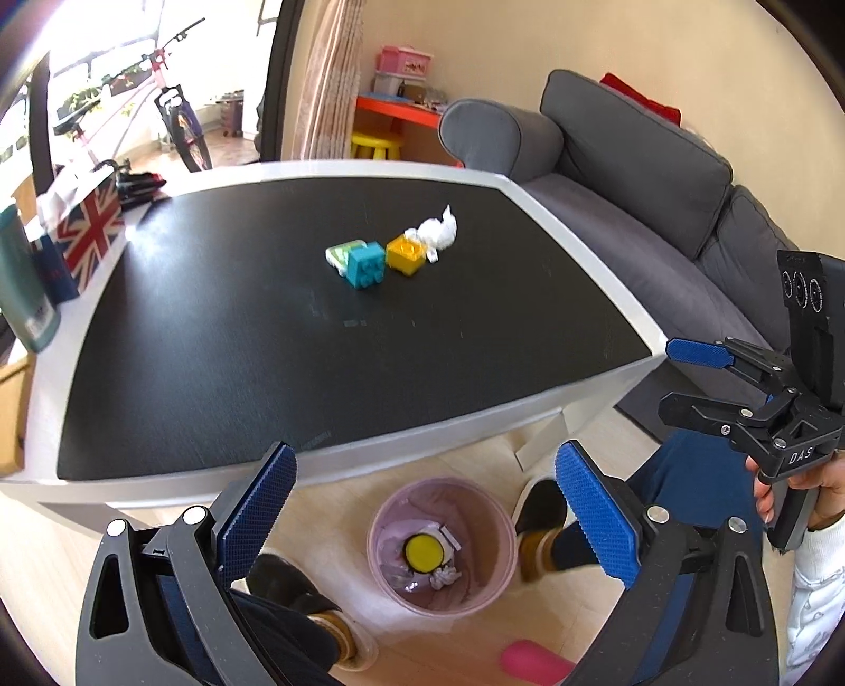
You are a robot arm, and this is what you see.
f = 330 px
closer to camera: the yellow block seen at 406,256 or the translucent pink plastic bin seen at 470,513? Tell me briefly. The yellow block is closer.
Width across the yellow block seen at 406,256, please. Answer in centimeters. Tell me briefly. About 4.1 cm across.
